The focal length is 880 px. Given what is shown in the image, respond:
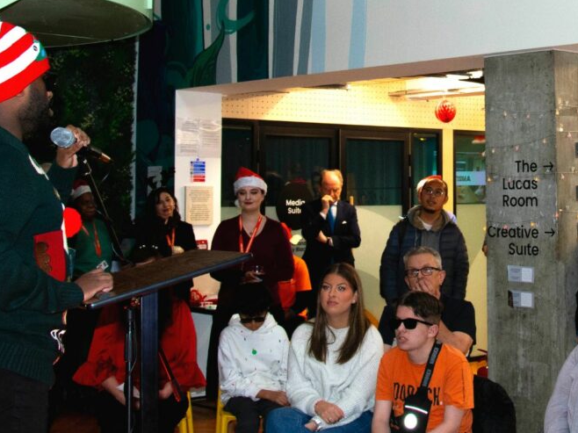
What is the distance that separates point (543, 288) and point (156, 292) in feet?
10.8

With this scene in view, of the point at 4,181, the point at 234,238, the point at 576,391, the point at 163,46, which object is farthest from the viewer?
the point at 163,46

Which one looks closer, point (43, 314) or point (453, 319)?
point (43, 314)

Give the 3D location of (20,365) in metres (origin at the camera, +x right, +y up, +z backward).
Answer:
(-0.57, -0.31, -1.87)

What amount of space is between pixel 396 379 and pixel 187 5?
15.0ft

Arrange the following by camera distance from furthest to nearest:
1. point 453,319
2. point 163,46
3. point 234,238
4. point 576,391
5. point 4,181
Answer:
point 163,46 > point 234,238 > point 453,319 > point 576,391 > point 4,181

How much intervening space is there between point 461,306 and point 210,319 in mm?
2745

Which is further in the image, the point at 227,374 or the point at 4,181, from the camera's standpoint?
the point at 227,374

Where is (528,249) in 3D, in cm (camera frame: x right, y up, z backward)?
(136, -19, -497)

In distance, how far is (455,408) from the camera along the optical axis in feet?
11.0

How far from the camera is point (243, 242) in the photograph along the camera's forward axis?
19.2 feet

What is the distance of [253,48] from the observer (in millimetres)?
6686

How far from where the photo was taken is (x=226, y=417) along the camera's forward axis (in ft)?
14.8

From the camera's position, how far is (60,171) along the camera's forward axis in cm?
239

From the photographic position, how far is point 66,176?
2.39m

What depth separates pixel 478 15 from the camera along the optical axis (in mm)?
5036

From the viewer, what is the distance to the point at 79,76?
7.38 metres

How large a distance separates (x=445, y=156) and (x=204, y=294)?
10.5 ft

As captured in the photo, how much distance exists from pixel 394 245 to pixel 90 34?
2.99 metres

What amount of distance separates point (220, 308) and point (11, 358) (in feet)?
12.6

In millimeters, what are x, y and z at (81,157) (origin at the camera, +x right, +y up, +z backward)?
(-569, 161, -2422)

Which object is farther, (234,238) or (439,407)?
(234,238)

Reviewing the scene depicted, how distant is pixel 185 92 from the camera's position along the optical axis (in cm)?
732
